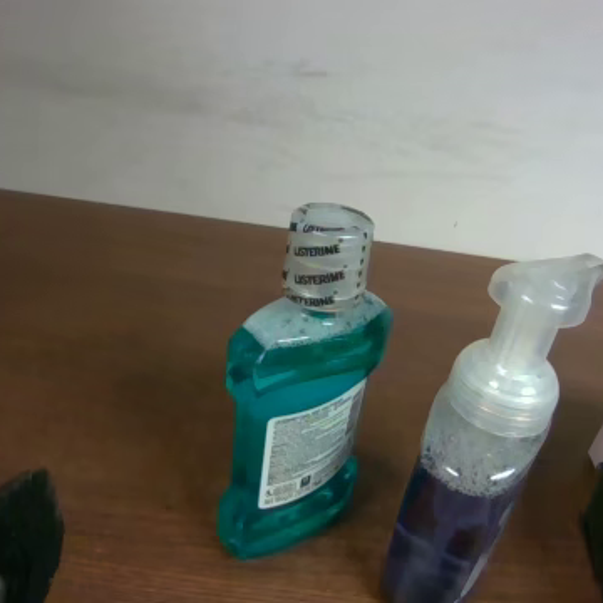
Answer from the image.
Point to a teal mouthwash bottle, then give the depth in inches.
Answer: <304, 402>, 8.6 inches
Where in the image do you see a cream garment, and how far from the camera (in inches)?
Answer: no cream garment in this image
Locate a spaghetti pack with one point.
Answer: no spaghetti pack visible
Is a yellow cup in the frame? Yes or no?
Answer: no
